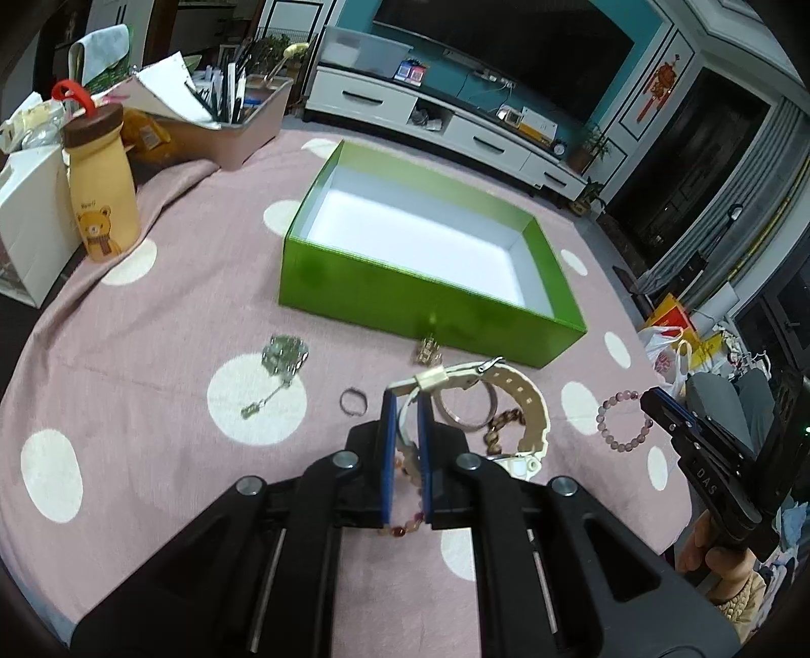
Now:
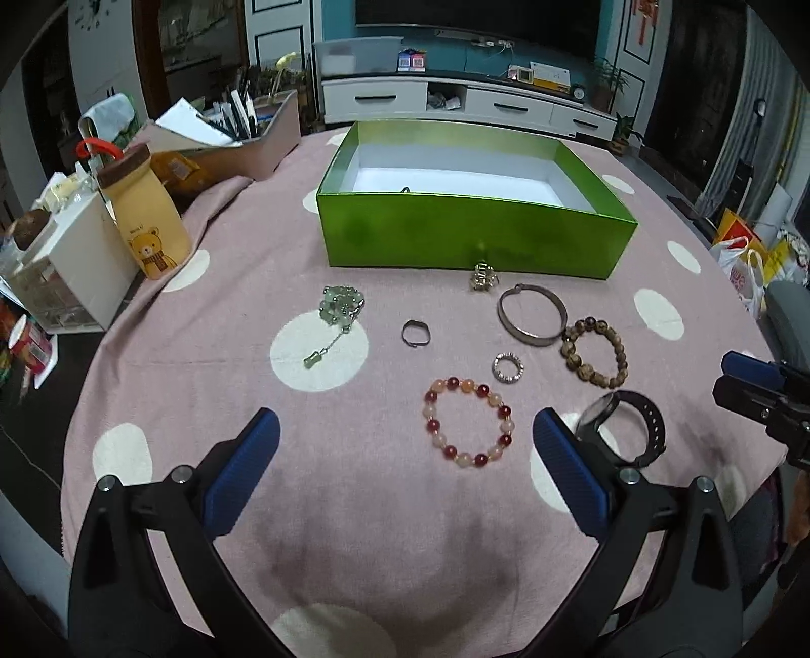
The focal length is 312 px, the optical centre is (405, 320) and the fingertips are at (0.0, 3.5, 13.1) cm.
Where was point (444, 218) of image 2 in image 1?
[402, 289]
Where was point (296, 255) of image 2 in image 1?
[247, 281]
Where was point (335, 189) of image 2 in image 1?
[306, 234]
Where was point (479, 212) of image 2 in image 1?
[436, 292]
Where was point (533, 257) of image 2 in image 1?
[478, 338]
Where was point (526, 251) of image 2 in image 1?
[473, 331]
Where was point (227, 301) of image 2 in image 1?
[169, 316]
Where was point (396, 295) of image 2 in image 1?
[340, 354]
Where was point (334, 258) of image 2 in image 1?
[285, 297]
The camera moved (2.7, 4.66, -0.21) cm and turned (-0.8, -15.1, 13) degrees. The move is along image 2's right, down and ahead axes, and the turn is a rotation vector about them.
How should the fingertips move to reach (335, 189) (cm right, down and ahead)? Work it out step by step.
Match in image 1: (306, 234)
Lens distortion: too large to triangulate
Estimated depth ~ 26.4 cm
Right of the camera ~ -6.4 cm
Down from the camera ~ -12.1 cm
Offset = (right, down, depth) - fingertips = (-6.4, -12.1, 26.4) - (0.0, 3.5, 13.1) = (-6.4, -15.6, 13.3) cm
Is that point where the fingertips would close? no
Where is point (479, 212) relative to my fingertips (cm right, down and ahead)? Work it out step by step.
Match in image 1: (436, 292)
Lens distortion: too large to triangulate
Estimated depth ~ 21.9 cm
Right of the camera ~ 5.5 cm
Down from the camera ~ -8.1 cm
Offset = (right, down, depth) - fingertips = (5.5, -8.1, 21.9) - (0.0, 3.5, 13.1) = (5.5, -11.6, 8.8) cm
Is that point where the fingertips would close? no
